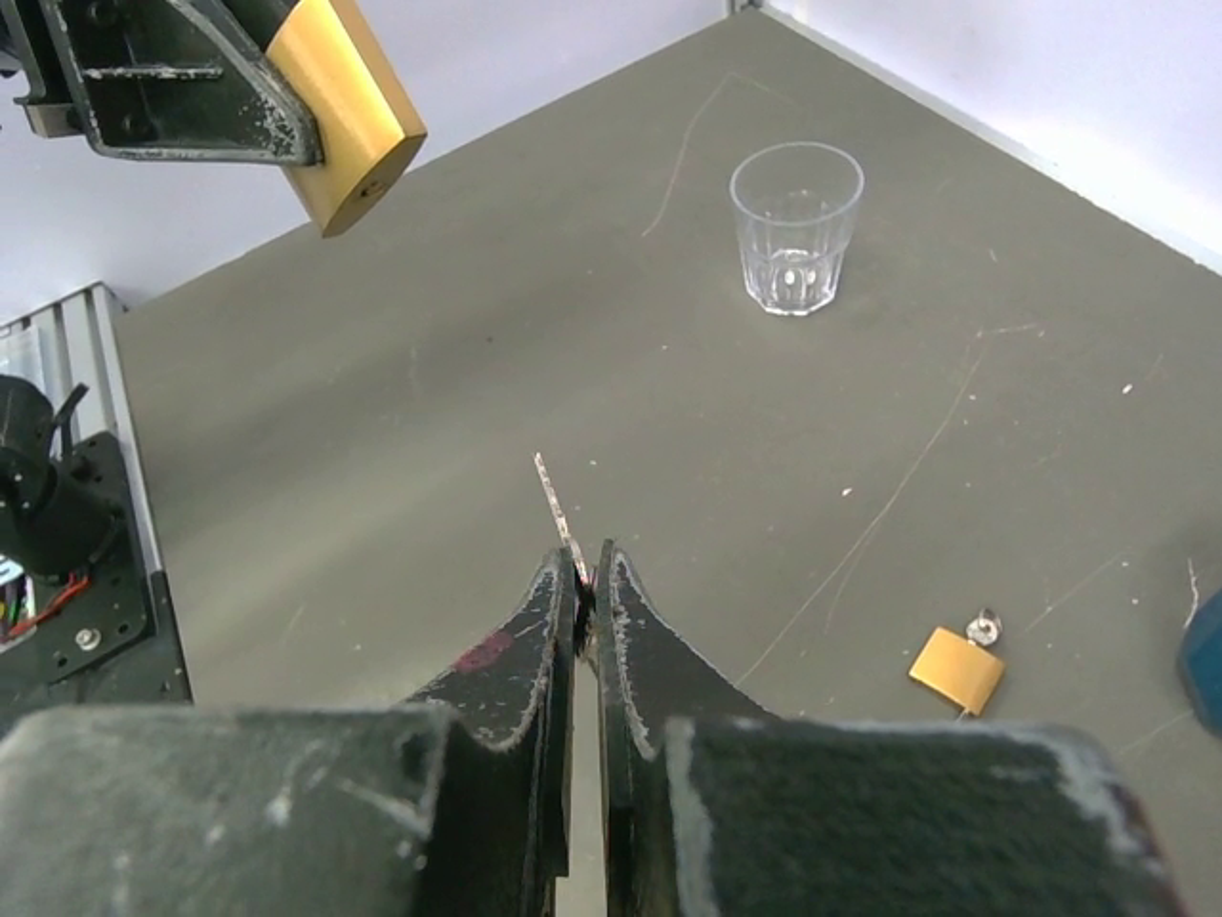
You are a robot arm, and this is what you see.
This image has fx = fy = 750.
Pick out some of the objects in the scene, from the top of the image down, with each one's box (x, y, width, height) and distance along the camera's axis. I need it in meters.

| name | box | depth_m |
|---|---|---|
| yellow padlock | [265, 0, 161, 237] | 0.197 |
| clear drinking glass | [729, 141, 136, 176] | 0.526 |
| dark blue object | [1178, 592, 44, 144] | 0.337 |
| yellow padlock | [909, 627, 95, 89] | 0.376 |

